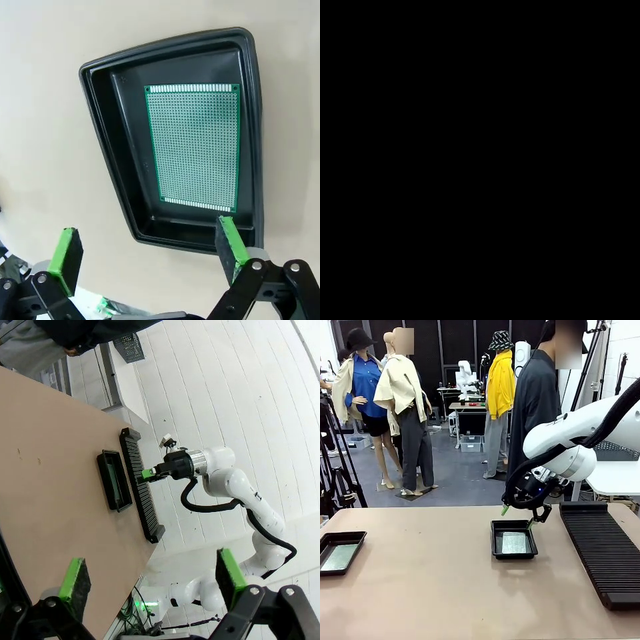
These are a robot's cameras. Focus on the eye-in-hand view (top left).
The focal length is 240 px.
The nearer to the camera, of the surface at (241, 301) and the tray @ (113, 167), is the surface at (241, 301).
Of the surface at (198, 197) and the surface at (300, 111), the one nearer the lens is the surface at (300, 111).
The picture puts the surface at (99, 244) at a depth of 349 millimeters.
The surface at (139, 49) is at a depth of 157 millimeters.
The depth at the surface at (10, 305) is 71 millimeters.
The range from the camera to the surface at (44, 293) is 78 millimeters.
